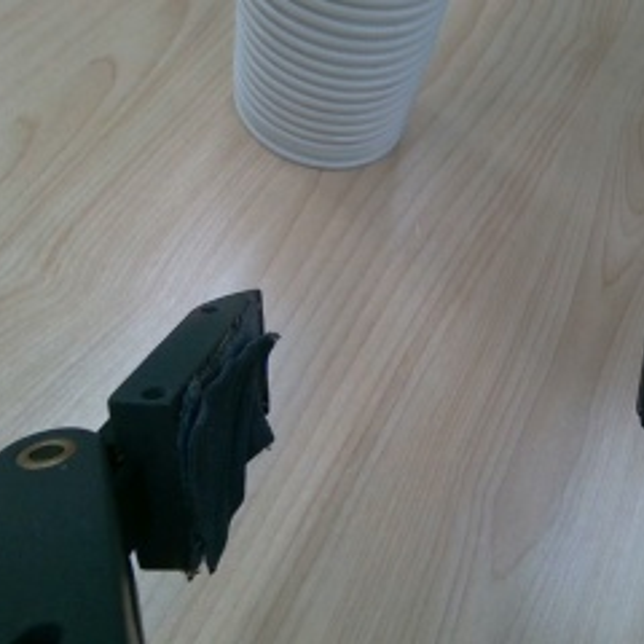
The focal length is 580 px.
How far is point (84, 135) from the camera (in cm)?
21.6
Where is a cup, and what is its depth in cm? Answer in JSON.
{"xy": [331, 55], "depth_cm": 18.6}
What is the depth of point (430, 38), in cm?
19.8
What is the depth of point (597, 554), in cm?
19.2
